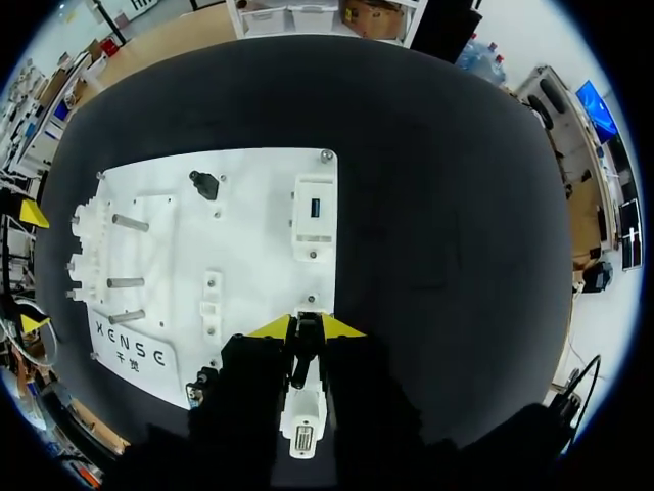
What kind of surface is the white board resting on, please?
A black tabletop
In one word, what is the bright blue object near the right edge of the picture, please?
Screen
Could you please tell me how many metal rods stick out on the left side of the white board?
Three rods
farther from camera: the point at (x=454, y=177) or the blue port at (x=315, y=210)? Tell me briefly.
The point at (x=454, y=177).
